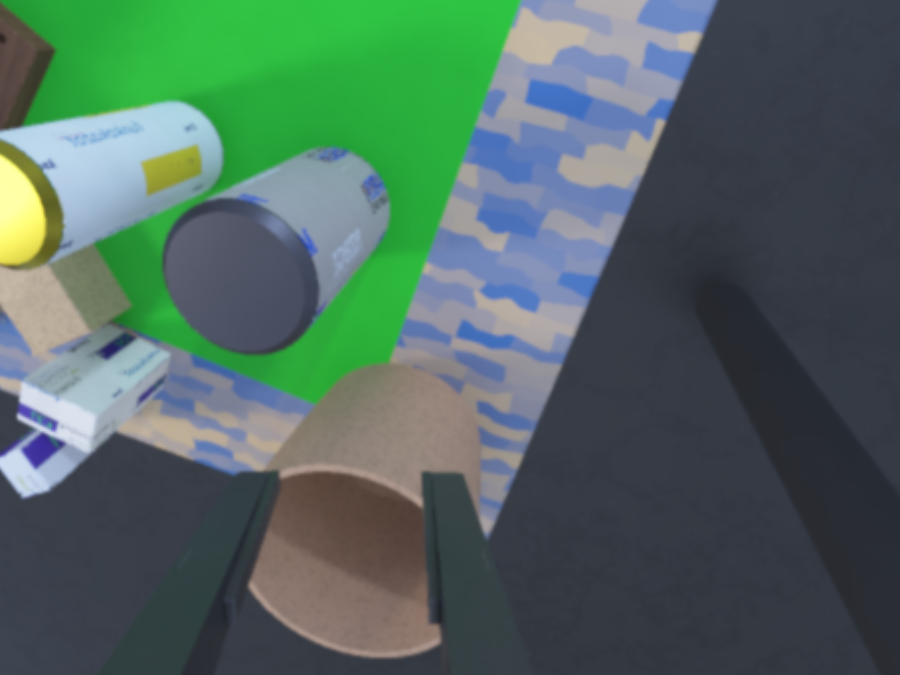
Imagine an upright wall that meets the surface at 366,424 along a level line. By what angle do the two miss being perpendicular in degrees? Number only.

87

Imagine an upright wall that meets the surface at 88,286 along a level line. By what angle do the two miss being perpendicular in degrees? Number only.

90

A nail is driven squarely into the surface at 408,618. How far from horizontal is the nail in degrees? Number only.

2

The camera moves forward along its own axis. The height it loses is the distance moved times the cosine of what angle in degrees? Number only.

28

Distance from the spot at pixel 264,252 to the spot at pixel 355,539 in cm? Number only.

23.2

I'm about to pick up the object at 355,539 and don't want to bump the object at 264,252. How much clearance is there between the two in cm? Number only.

6.2

